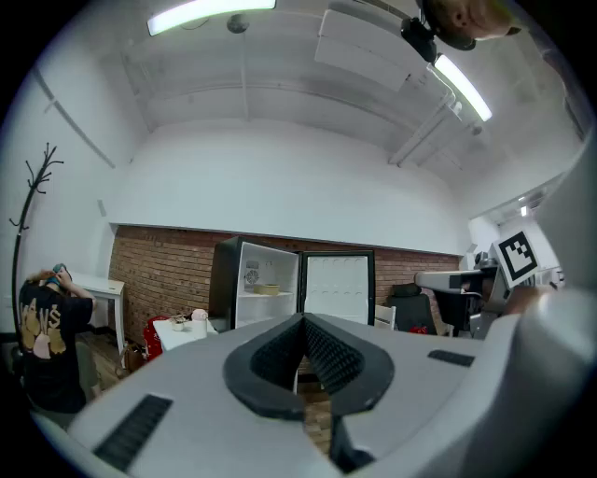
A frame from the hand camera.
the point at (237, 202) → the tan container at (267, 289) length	0.92 m
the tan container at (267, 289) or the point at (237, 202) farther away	the point at (237, 202)
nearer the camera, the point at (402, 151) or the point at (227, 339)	the point at (227, 339)
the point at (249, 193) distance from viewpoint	1.26 m
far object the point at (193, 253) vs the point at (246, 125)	the point at (246, 125)
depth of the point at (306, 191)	1.37 m
